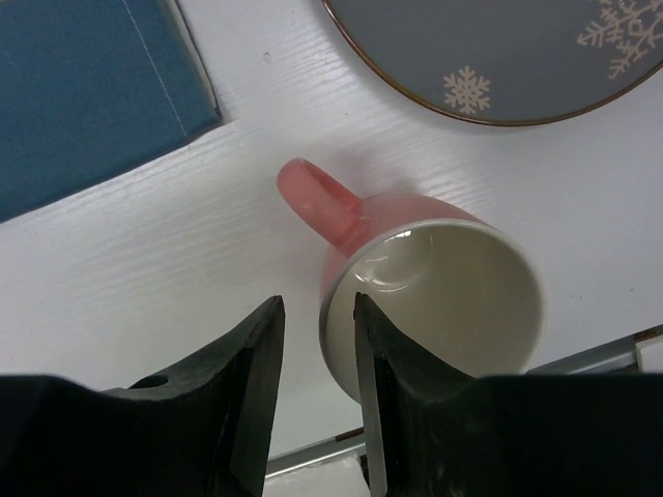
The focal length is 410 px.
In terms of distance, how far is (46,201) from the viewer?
222 mm

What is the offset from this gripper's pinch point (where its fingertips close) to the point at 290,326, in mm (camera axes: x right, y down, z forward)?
(-22, 28, 107)

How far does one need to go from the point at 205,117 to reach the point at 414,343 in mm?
167

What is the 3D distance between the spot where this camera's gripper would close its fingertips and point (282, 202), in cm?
9.7

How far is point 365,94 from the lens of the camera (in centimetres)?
21.5

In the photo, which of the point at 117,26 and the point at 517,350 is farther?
the point at 117,26

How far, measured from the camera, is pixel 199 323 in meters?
0.252

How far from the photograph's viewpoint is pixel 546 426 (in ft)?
0.103

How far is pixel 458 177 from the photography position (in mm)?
232

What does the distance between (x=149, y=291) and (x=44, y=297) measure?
63 mm

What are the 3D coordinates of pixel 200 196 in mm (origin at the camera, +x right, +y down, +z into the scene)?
(-74, -31, 227)

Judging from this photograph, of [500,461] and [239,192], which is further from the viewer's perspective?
[239,192]

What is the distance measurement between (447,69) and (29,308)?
27.3 centimetres

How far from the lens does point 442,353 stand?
199 millimetres

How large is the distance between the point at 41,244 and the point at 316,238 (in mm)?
157

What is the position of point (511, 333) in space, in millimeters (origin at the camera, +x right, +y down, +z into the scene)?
(74, 34, 169)

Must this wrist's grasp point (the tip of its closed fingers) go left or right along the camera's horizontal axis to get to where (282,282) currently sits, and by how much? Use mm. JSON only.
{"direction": "left", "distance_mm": 25}

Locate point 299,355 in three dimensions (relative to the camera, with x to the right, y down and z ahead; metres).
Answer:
(-0.022, 0.067, 0.262)

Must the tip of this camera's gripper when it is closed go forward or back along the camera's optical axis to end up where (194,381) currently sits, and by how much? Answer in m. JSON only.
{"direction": "back", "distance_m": 0.075}

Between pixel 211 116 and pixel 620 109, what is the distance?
223mm

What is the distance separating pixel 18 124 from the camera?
0.683 feet

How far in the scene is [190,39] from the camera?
0.201m

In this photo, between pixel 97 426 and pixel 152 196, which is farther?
pixel 152 196

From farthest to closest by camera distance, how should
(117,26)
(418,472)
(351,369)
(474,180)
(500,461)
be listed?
1. (474,180)
2. (117,26)
3. (351,369)
4. (418,472)
5. (500,461)

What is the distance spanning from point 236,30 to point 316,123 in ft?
0.195

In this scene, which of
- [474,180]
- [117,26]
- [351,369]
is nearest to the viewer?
[351,369]

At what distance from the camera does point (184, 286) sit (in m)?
0.243
